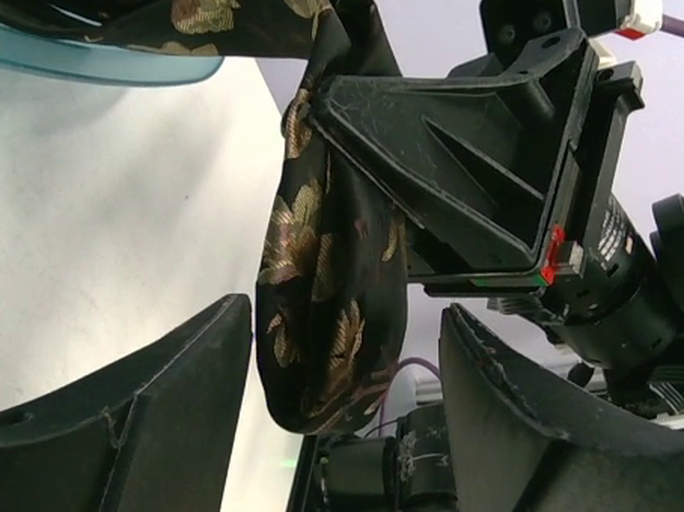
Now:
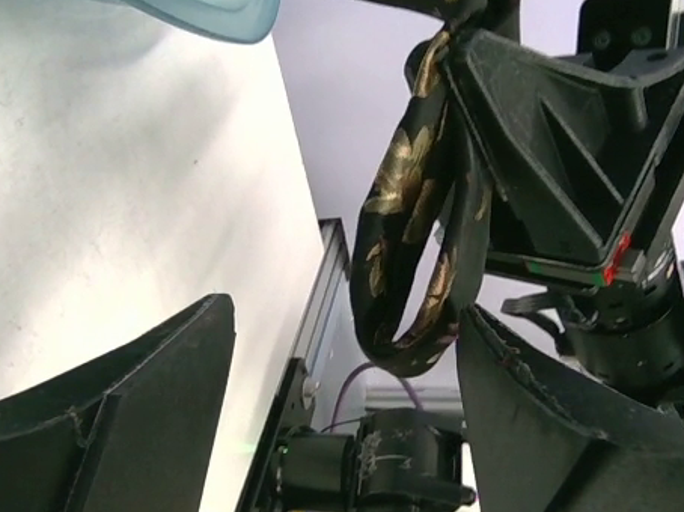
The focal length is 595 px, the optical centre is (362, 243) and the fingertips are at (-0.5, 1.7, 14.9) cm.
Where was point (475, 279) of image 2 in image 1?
[398, 318]
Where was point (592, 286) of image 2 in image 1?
[538, 288]
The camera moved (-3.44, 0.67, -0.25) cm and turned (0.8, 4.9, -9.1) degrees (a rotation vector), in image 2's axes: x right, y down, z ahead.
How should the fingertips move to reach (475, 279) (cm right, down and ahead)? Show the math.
Same point in image 1: (398, 318)
Lens distortion: small
Without the rotation = (398, 318) rotated by (-0.8, -4.9, 9.1) degrees = (334, 327)
Disparity in x = 334 - 475 = -141 px
Pixels from centre = 334 - 362 = -28 px
Depth = (focal length × move right - pixels from centre × move ahead) / disparity = (595 × (-3.44) - (-28) × (-0.25)) / (-141) = (-2046.8 - 7) / (-141) = -2053.8 / (-141) = 14.6 cm
Right of the camera = (x - centre x) × depth / focal length = (475 - 362) × 14.6 / 595 = 2.8 cm
Down from the camera = (y - centre y) × depth / focal length = (279 - 243) × 14.6 / 595 = 0.9 cm
From the fingertips = (right, down, depth) - fingertips = (2.8, 0.9, 14.6) - (-0.5, 1.7, 14.9) = (3.3, -0.8, -0.3) cm
Between the fingers? maybe
